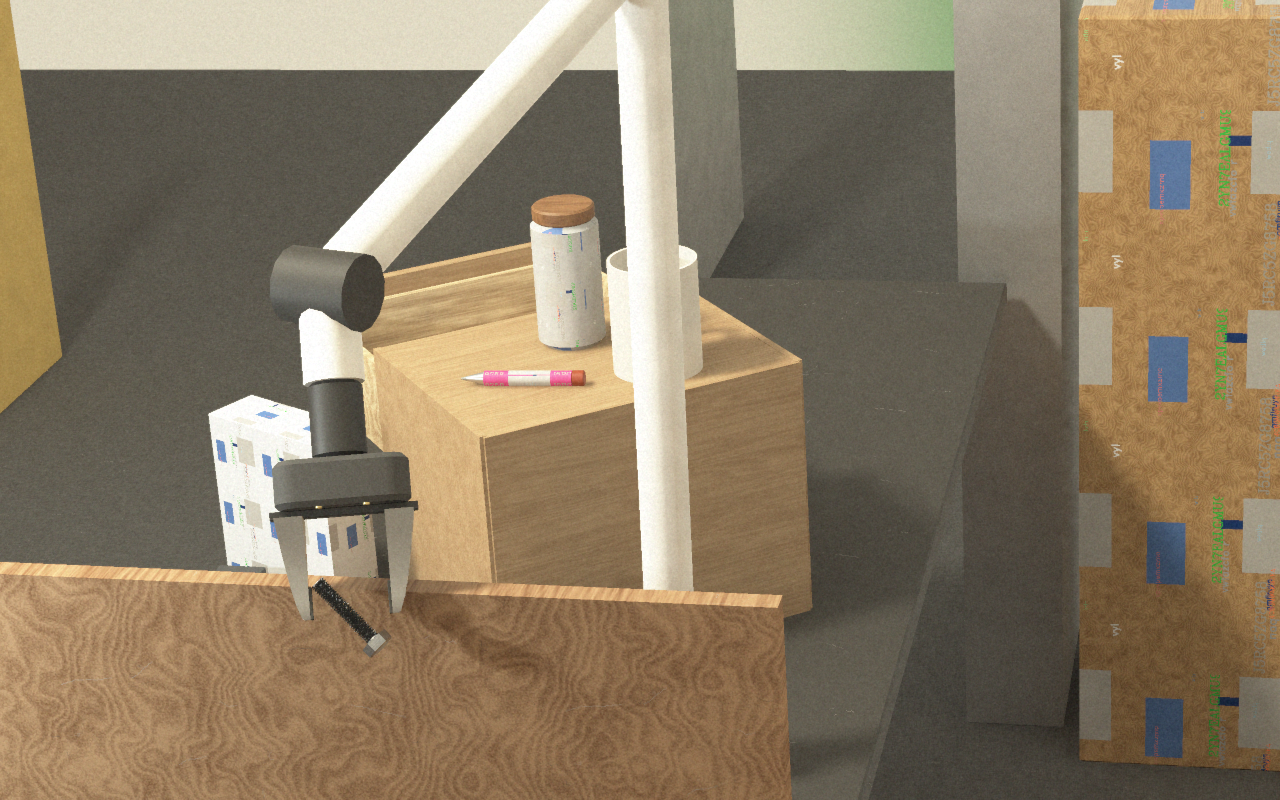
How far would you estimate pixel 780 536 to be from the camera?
109.18 inches

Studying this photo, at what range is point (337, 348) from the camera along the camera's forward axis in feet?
6.66

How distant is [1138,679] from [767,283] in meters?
0.72

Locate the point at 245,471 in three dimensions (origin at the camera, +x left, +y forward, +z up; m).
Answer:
(0.398, 2.852, -0.072)

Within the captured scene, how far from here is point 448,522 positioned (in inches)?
107.27

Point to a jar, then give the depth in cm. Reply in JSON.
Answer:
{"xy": [567, 272], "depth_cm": 274.5}

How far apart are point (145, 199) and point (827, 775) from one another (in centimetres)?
418.8

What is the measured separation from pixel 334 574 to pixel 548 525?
27.8 cm

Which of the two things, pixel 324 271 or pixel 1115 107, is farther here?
pixel 1115 107

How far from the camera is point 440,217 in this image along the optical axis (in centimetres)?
617.0

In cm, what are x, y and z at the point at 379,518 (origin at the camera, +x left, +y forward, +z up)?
(28.5, 308.8, -13.0)

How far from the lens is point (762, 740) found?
202.3cm

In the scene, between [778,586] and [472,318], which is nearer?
[778,586]

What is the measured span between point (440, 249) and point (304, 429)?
318.5cm

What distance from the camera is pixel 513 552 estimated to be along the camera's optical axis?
264.3 centimetres

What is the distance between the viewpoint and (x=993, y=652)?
389.0cm

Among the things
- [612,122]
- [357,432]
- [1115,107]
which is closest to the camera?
[357,432]

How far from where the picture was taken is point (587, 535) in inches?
105.25
